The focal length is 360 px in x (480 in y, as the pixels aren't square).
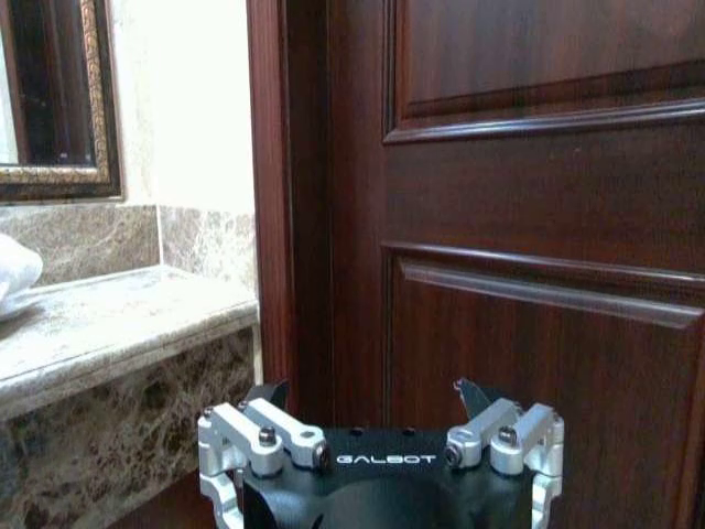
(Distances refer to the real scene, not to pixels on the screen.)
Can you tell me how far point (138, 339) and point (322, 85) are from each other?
0.422 m

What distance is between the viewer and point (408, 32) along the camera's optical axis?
0.546 meters

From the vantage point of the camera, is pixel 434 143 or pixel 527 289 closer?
pixel 527 289

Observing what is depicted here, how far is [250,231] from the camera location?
648 mm

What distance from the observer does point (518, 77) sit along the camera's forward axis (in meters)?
0.463

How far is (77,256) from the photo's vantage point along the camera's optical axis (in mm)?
726

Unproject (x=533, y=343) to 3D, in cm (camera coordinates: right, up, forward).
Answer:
(23.8, -7.6, 48.7)

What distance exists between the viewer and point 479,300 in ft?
1.724

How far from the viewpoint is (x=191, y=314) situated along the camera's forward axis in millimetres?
583

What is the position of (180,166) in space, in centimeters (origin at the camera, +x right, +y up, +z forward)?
(-39.4, 16.9, 79.6)

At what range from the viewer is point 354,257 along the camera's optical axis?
65.3 centimetres

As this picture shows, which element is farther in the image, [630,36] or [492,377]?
[492,377]

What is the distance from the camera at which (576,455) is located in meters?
0.470

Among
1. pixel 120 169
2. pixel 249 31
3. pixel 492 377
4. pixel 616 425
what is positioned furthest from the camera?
pixel 120 169

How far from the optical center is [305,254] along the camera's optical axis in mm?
638

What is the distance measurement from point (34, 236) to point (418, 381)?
0.736 m

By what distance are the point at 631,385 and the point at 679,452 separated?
6.7cm

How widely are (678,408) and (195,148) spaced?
83.6 cm

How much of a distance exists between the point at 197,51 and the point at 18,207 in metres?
0.390

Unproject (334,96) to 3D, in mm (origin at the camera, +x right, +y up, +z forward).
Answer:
(-41, 229, 639)

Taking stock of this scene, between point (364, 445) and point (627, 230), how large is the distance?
42.0 centimetres

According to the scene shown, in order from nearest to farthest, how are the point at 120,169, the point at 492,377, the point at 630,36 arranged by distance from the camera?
the point at 630,36, the point at 492,377, the point at 120,169

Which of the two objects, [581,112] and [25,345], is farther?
[25,345]
